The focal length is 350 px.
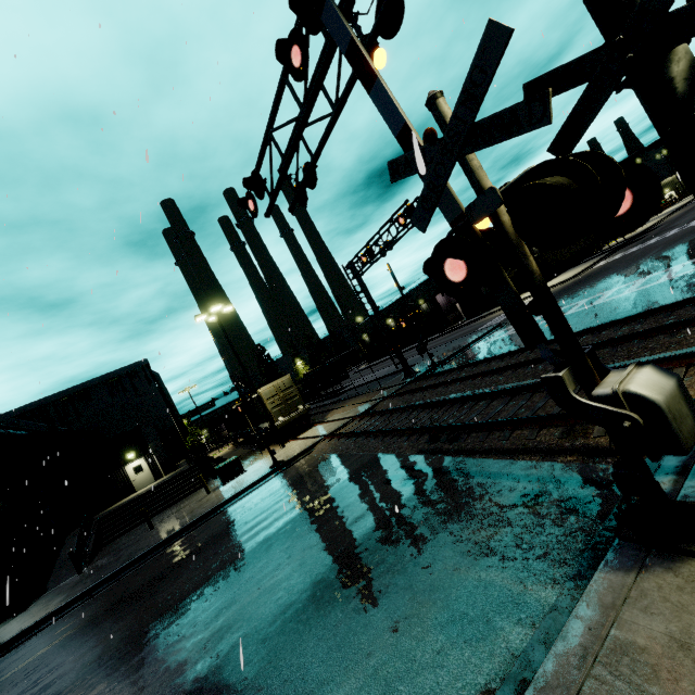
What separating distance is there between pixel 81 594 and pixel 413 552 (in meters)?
14.4

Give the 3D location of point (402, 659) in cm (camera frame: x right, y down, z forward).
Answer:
(64, 362, 403)

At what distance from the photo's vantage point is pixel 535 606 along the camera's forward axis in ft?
12.5

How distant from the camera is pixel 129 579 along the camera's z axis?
12625mm

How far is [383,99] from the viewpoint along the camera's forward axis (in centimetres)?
420

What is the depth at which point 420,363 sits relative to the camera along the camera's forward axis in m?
28.2

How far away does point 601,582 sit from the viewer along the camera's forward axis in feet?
11.1

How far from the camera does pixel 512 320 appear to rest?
13.2 feet

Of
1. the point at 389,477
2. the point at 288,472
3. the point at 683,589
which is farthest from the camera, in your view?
the point at 288,472

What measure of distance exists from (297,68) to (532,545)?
8.30m

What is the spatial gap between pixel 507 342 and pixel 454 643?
17605 millimetres

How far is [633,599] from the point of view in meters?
3.12

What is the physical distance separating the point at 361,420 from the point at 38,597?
17.2 metres

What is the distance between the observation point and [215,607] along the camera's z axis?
7.43m

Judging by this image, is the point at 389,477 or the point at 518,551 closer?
the point at 518,551

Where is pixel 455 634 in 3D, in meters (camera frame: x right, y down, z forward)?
(1.24, 3.30, 3.99)

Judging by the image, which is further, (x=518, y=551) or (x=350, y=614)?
(x=350, y=614)

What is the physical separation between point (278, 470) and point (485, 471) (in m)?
12.3

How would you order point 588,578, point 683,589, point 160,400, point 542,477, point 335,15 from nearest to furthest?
point 683,589 → point 588,578 → point 335,15 → point 542,477 → point 160,400

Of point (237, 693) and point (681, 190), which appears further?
point (681, 190)

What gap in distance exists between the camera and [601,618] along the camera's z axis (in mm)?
3082

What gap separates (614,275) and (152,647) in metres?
29.0

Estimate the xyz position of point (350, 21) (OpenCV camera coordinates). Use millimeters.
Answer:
(48, -5741, 6113)
